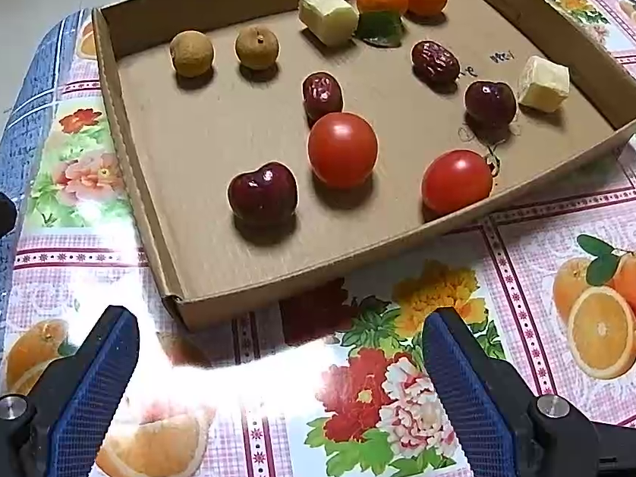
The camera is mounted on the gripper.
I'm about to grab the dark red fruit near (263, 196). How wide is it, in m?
0.03 m
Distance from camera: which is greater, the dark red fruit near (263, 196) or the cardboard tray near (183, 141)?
the cardboard tray
